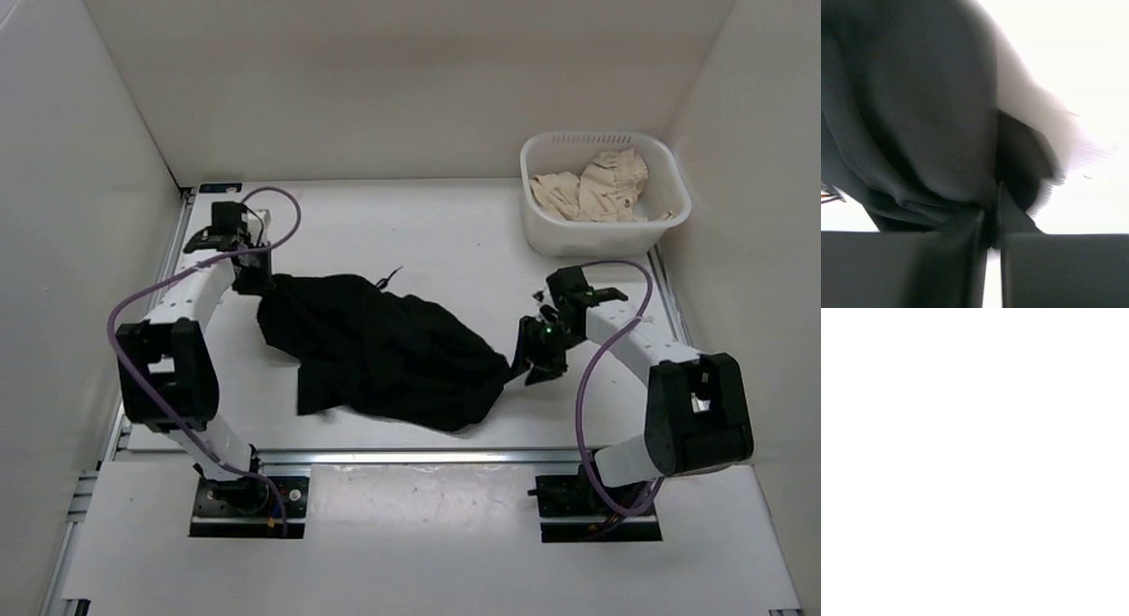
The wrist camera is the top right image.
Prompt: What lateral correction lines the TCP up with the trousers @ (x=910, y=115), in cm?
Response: Left 6 cm

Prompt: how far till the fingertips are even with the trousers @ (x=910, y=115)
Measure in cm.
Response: About 5 cm

